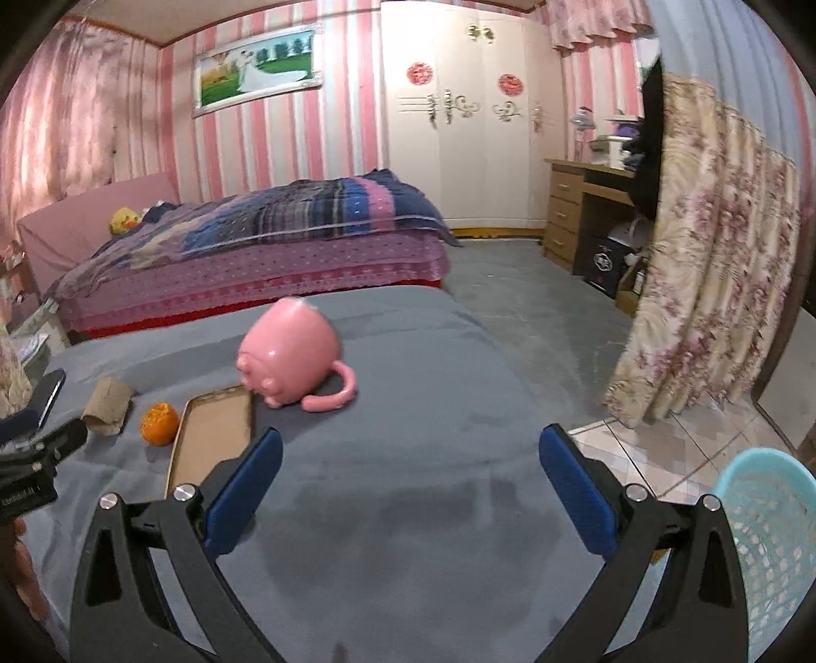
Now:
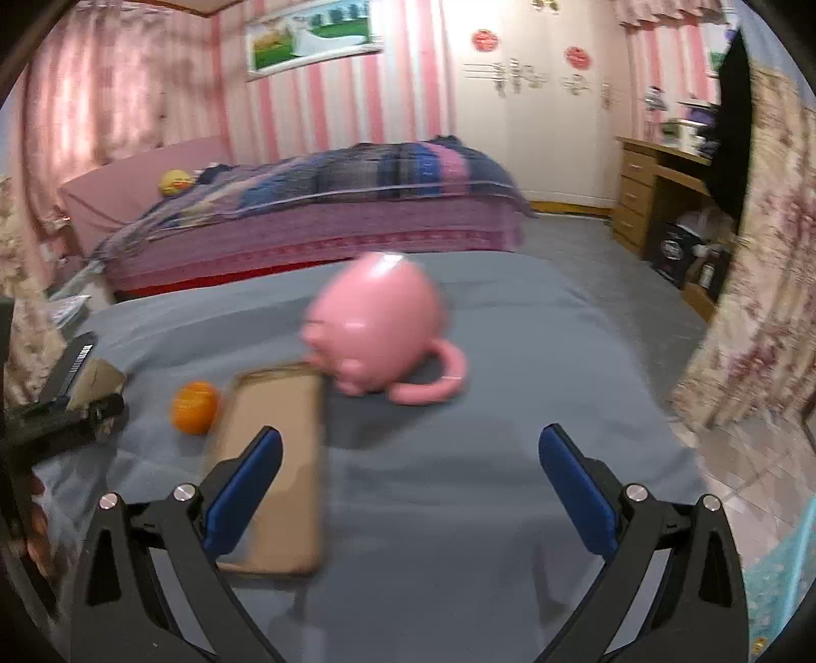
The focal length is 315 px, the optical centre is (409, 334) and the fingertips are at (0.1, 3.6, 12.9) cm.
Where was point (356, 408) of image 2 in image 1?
[276, 416]
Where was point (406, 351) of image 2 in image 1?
[310, 372]
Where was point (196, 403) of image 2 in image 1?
[161, 419]
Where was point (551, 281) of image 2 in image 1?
[442, 307]
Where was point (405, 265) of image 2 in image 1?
[305, 308]
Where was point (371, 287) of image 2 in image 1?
[282, 325]
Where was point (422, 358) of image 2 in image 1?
[324, 376]
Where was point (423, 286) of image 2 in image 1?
[321, 322]
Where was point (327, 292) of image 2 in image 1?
[252, 331]
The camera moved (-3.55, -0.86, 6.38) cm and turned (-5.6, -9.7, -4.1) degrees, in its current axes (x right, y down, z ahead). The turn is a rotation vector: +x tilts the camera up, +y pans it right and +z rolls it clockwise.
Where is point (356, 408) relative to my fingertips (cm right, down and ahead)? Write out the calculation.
In image 1: (276, 416)
Lens distortion: too large to triangulate
Depth: about 18.7 cm
Right of the camera = (x - centre x) * depth / focal length = (356 - 409) * 18.7 / 315 = -3.1 cm
Down from the camera = (y - centre y) * depth / focal length = (408 - 334) * 18.7 / 315 = 4.4 cm
Offset = (right, down, depth) - fingertips = (-3.1, 4.4, 18.7) - (0.1, 3.6, 12.9) = (-3.2, 0.8, 5.8) cm
Between the fingers? no
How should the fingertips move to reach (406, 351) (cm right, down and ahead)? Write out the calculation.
In image 1: (310, 372)
Lens distortion: too large to triangulate
Depth: about 17.8 cm
Right of the camera = (x - centre x) * depth / focal length = (406 - 409) * 17.8 / 315 = -0.2 cm
Down from the camera = (y - centre y) * depth / focal length = (351 - 334) * 17.8 / 315 = 1.0 cm
Offset = (right, down, depth) - fingertips = (-0.2, 1.0, 17.8) - (0.1, 3.6, 12.9) = (-0.3, -2.6, 4.9) cm
Between the fingers? no
